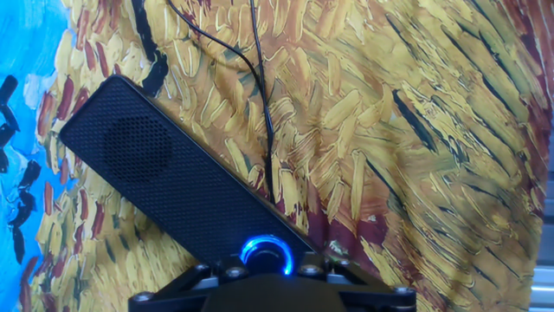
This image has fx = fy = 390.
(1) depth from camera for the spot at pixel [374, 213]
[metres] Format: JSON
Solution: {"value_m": 0.335}
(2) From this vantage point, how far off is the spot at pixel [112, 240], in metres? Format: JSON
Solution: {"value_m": 0.310}
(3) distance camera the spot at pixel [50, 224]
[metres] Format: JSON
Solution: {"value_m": 0.305}
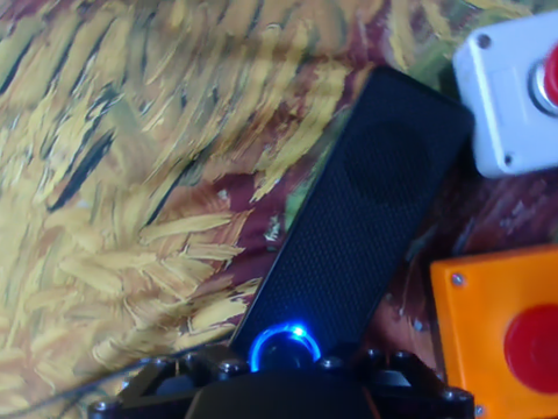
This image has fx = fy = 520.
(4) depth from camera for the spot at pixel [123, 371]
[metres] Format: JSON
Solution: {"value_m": 0.332}
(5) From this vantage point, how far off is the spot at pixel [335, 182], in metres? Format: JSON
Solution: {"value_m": 0.270}
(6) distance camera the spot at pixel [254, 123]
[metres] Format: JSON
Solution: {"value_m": 0.328}
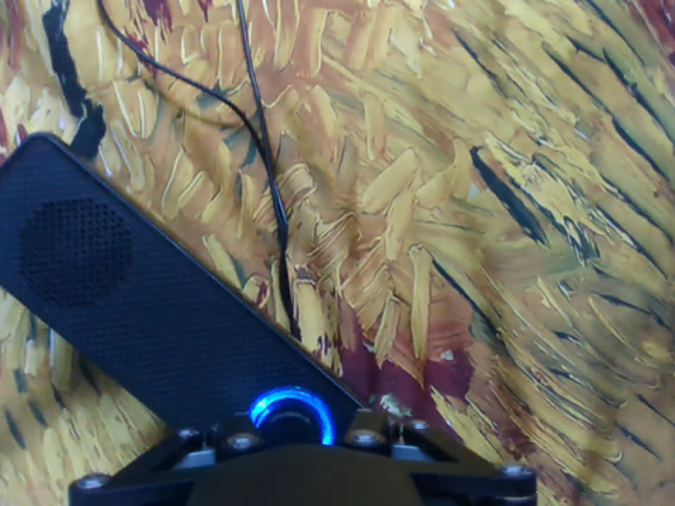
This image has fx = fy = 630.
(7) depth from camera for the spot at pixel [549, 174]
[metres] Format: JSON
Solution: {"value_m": 0.345}
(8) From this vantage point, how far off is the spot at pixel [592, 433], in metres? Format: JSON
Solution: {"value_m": 0.346}
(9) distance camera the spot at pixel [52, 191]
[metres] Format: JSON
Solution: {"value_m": 0.256}
